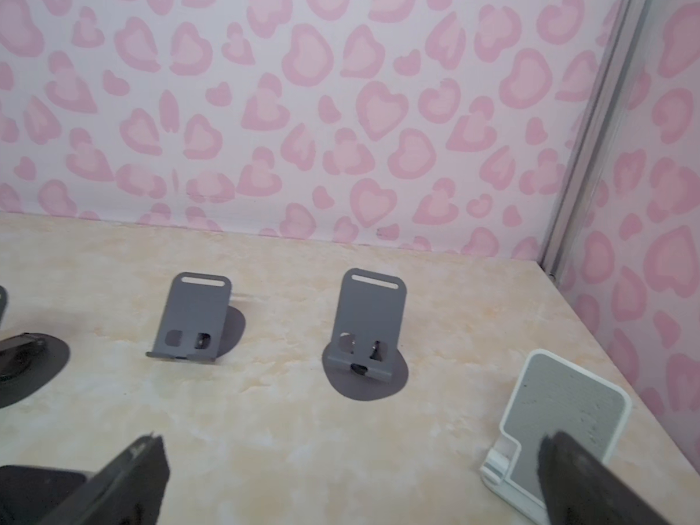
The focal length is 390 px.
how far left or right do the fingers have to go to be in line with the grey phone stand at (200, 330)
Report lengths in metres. 0.138 metres left
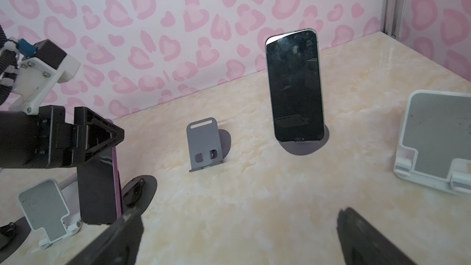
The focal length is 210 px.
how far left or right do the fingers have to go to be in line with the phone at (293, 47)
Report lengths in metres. 0.079 metres right
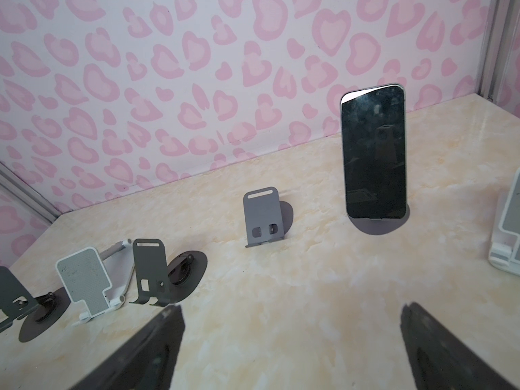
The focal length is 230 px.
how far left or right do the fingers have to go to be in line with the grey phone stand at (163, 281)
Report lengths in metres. 0.168 metres left
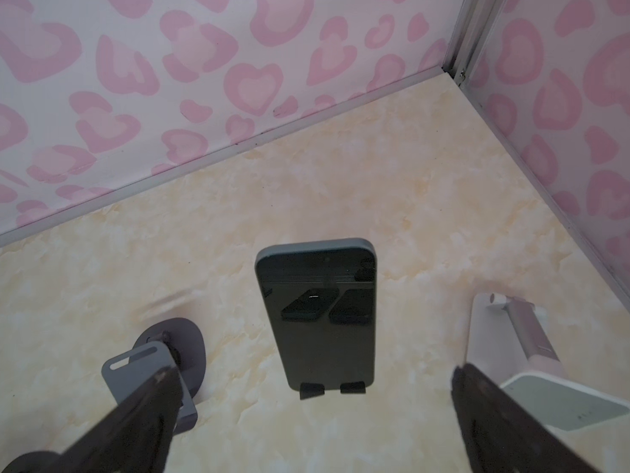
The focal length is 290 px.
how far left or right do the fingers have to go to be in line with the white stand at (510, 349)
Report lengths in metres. 0.185 metres right
